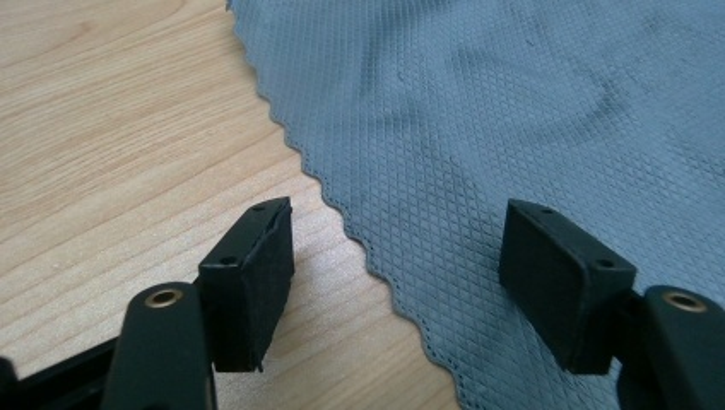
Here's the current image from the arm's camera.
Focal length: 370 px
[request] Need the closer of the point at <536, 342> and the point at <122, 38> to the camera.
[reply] the point at <536, 342>
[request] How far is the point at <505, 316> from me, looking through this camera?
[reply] around 9.9 cm
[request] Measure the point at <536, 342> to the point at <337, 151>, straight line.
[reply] around 8.3 cm
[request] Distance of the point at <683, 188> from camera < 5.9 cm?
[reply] no
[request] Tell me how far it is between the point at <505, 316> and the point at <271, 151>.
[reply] around 9.0 cm
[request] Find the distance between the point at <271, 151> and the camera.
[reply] around 12.8 cm
